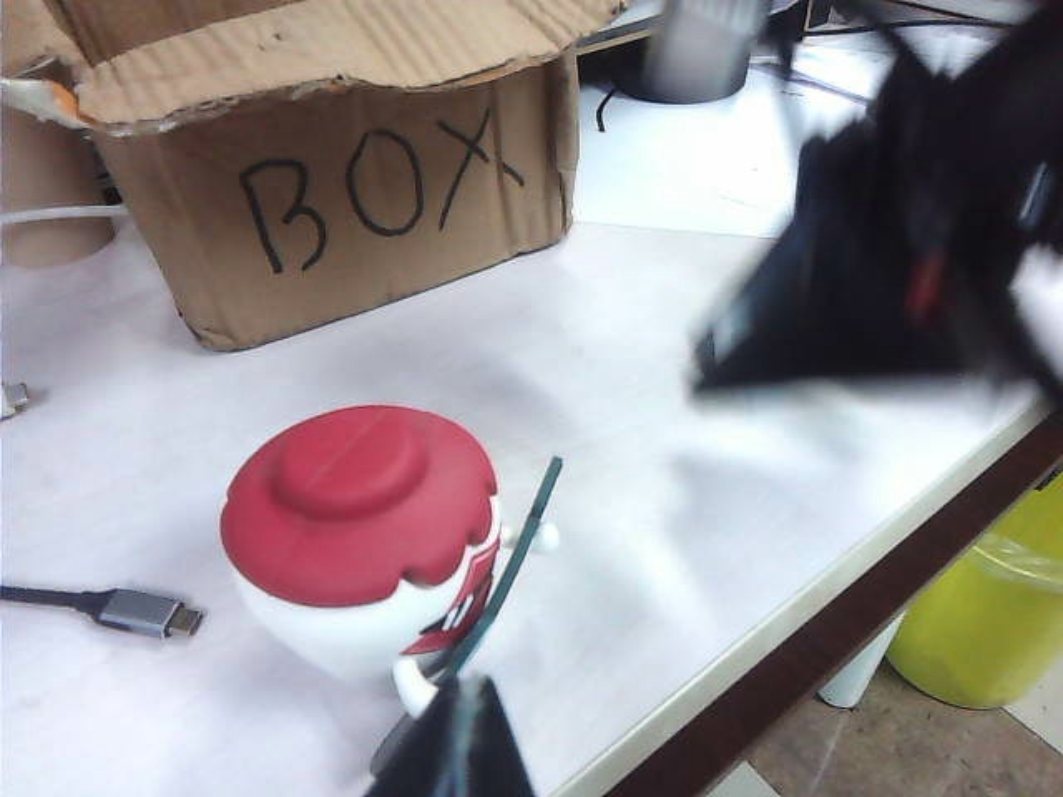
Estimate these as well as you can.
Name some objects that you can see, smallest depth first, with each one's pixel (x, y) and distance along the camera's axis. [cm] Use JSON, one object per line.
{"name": "red and white figurine", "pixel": [367, 540], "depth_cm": 16.5}
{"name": "cardboard box", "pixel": [286, 168], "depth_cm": 29.7}
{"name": "yellow-green trash bin", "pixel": [984, 633], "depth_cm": 79.6}

